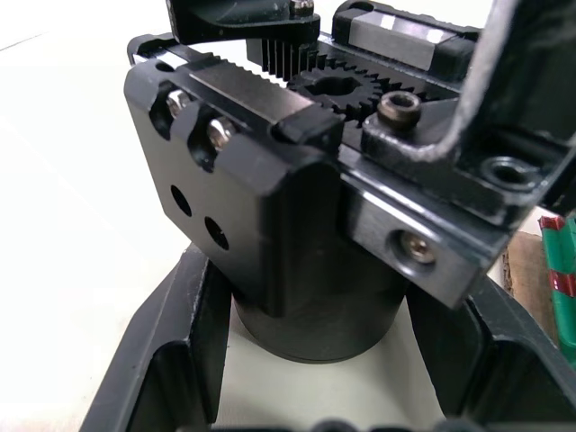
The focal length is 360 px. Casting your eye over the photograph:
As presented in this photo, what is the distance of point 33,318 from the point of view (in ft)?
0.304

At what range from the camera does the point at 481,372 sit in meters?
0.061

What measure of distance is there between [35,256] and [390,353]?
106 mm

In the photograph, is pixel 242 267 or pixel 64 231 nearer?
pixel 242 267

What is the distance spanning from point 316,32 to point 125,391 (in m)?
0.077

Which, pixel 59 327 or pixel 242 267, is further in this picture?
pixel 59 327

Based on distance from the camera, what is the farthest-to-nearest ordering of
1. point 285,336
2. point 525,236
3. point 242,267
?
point 525,236
point 285,336
point 242,267

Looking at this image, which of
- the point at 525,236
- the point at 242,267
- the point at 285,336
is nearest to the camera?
the point at 242,267

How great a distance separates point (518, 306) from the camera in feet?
0.207

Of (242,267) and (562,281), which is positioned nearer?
(242,267)

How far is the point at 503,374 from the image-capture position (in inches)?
2.33

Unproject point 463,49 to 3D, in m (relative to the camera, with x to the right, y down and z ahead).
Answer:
(0.033, -0.031, 0.066)

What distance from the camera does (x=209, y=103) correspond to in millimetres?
53

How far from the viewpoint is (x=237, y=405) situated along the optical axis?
81mm

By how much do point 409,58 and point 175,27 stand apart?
47 millimetres

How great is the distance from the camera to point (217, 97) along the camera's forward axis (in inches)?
2.12

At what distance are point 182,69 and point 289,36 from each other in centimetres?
2.7

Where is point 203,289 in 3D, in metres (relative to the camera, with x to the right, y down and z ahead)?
(-0.016, 0.014, 0.065)

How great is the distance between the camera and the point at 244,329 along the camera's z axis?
93mm

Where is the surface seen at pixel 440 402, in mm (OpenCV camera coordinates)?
(31, 38, 71)

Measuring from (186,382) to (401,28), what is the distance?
7.9 centimetres

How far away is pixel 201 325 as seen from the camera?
0.062 meters

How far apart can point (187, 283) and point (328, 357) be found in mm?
40
